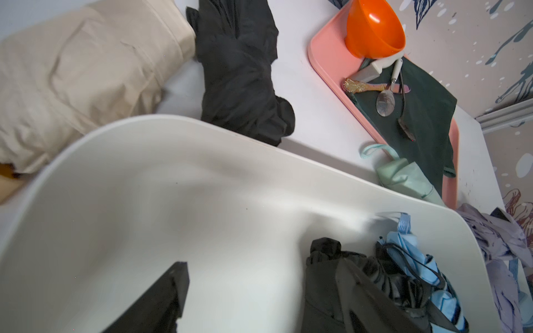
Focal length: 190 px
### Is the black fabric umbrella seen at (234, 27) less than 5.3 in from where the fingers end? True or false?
false

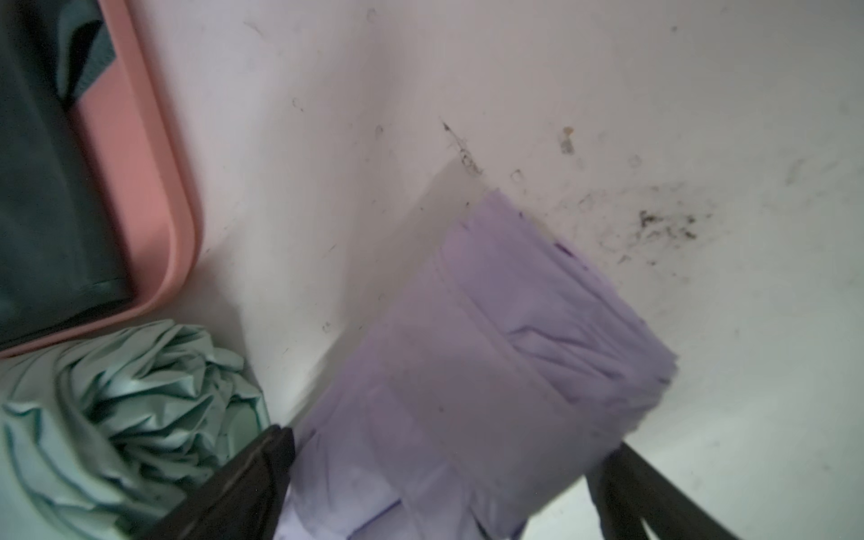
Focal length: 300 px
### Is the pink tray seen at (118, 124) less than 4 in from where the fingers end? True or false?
false

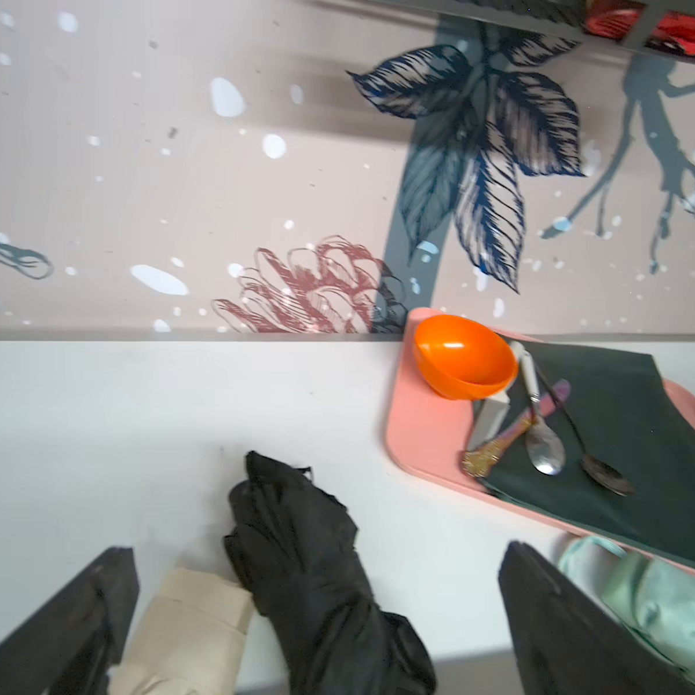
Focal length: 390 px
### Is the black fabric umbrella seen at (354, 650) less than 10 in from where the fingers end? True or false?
true

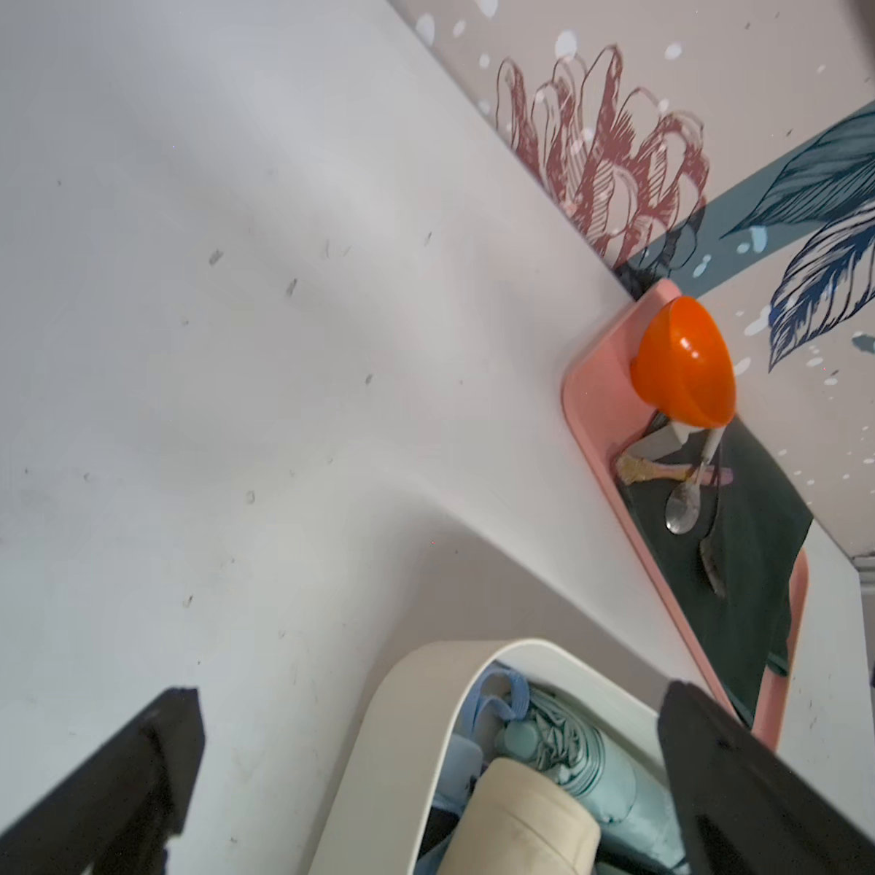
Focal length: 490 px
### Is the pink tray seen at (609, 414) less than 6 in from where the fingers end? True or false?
false

